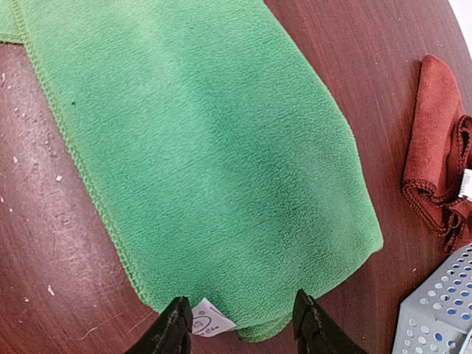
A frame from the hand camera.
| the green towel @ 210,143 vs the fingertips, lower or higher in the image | higher |
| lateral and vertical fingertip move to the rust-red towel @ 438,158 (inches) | 6.4 right; 1.4 up |
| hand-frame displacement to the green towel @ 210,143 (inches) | 0.6 left; 2.2 up; 1.7 forward |
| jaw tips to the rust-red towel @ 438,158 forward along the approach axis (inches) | 3.6 |
